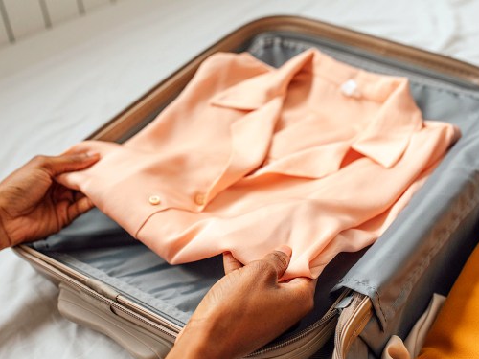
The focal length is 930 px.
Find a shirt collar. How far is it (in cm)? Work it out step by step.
Location: (370, 86)
Edges: (216, 94), (421, 124)
Span in pixels = √((421 − 216)² + (124 − 94)²) = 207 px
True span ≈ 23.0 cm
Depth = focal length × true span / span in pixels = 930 × 23.0 / 207 = 103.3 cm
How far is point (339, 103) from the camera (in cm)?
105.2
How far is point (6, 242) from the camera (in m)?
0.92
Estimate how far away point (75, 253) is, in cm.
95.4
